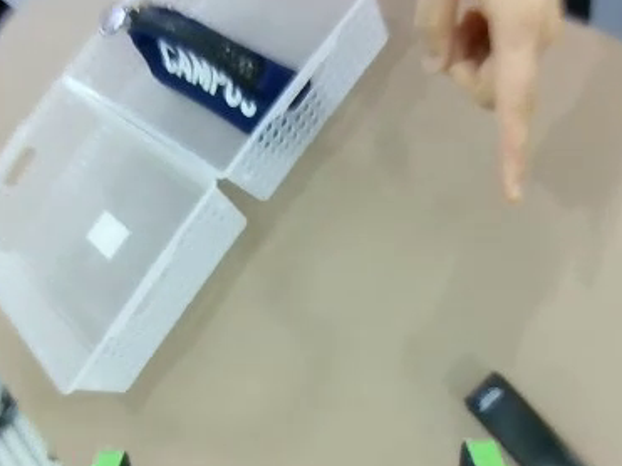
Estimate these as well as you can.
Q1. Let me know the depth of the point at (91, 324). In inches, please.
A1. About 22.1 inches from the camera.

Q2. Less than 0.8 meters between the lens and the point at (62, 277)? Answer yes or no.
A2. Yes.

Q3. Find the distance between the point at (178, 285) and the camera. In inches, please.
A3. About 19.6 inches from the camera.

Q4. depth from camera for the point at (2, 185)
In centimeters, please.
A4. Roughly 61.7 centimeters from the viewpoint.

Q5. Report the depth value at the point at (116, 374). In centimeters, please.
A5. Maybe 49.1 centimeters.

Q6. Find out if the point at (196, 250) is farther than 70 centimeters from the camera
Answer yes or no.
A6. No.

